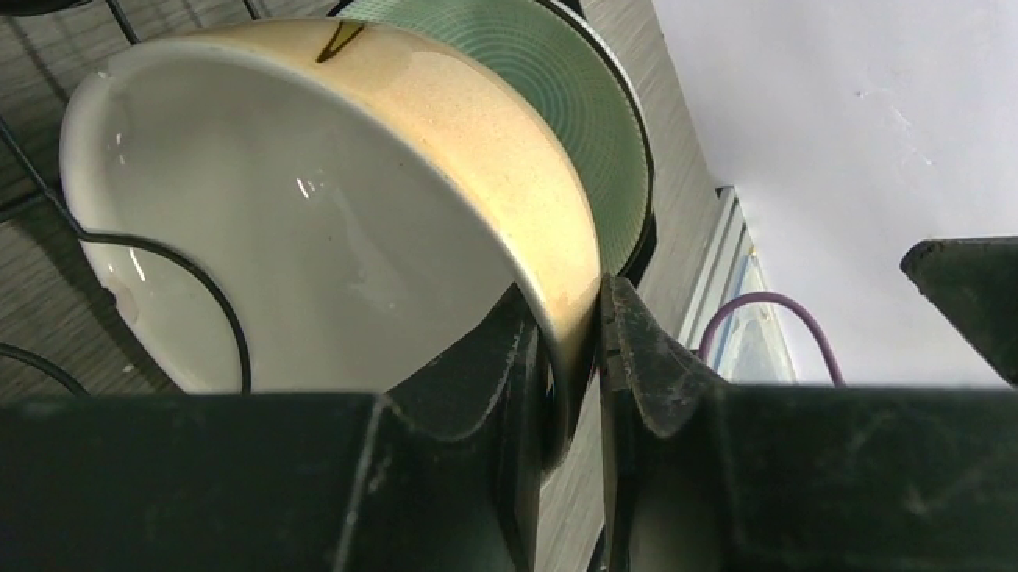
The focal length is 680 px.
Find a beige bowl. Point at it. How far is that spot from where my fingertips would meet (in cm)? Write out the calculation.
Where the fingertips would meet: at (569, 288), depth ~ 14.9 cm
Beige bowl: at (311, 149), depth ~ 15.7 cm
Forward = object depth - fingertip depth = 15.7 - 14.9 = 0.8 cm
Right of the fingertips ~ -6.0 cm
Down from the fingertips ~ -3.1 cm
Total distance = sqrt(forward**2 + right**2 + down**2) = sqrt(0.8**2 + (-6.0)**2 + (-3.1)**2) = 6.8 cm
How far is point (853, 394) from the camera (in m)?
0.03
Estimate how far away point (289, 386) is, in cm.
17.7
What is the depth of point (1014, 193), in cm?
55.8
